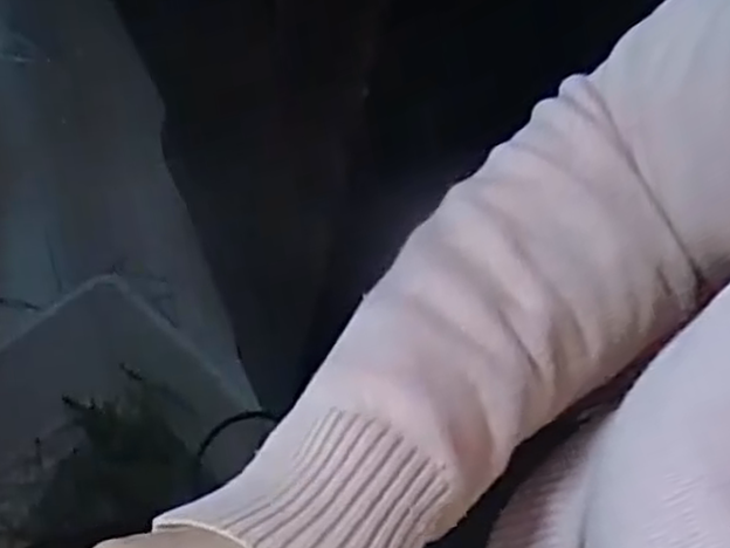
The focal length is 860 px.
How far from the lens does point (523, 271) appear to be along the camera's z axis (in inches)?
12.01

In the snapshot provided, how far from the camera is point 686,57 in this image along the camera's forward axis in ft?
1.000

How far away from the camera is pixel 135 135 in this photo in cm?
103.2

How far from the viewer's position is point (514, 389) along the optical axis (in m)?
0.274

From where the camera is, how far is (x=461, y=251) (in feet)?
1.040

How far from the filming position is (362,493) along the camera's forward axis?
22.8cm

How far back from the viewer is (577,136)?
0.333 metres

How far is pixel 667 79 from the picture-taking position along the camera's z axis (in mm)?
311

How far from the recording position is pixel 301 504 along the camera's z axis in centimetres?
22.5

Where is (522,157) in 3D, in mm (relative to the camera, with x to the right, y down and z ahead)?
(53, -40, 336)

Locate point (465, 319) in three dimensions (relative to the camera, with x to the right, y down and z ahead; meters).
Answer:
(0.030, 0.016, 0.288)
